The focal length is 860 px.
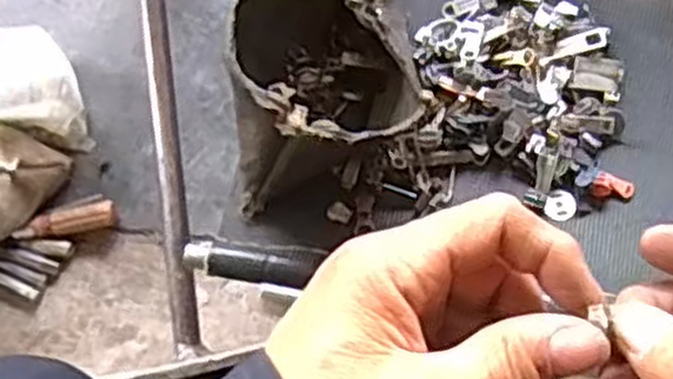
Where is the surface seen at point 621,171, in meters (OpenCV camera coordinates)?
(0.173, -0.010, 0.505)

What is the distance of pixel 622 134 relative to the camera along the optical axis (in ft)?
1.64

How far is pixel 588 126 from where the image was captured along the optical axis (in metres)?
0.50

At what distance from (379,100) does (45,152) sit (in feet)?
1.13

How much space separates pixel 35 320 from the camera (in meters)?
0.73

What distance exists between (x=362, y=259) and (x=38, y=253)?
0.52 m

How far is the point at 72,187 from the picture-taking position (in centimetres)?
74.3

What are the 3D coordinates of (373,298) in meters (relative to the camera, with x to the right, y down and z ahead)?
(0.012, 0.033, 0.265)

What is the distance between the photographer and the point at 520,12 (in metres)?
0.50

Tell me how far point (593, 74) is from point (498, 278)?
241 millimetres

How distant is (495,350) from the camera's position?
263 mm

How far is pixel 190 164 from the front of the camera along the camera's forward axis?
731mm

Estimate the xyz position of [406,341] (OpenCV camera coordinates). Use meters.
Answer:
(0.022, 0.046, 0.267)

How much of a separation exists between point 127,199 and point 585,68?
40.3 centimetres

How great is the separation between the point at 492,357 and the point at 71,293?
531 millimetres

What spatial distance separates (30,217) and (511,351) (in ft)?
1.79

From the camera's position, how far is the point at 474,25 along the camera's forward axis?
0.50m

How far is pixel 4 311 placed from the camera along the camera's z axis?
2.398 feet
